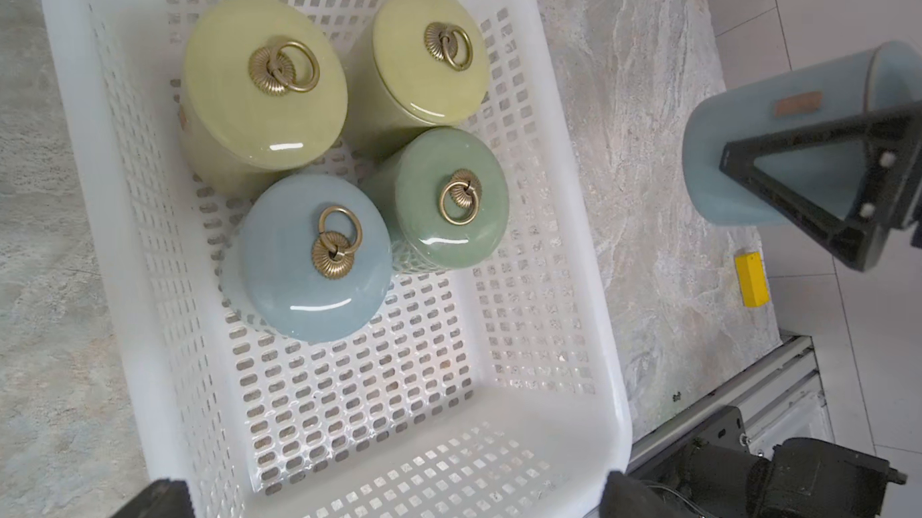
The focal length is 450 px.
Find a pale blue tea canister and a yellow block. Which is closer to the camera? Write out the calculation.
Pale blue tea canister: at (748, 126), depth ≈ 25.3 cm
Yellow block: at (750, 278), depth ≈ 54.8 cm
Depths: 25.3 < 54.8
Closer to the camera: pale blue tea canister
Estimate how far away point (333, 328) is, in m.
0.220
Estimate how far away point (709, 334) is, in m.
0.516
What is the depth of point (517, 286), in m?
0.329
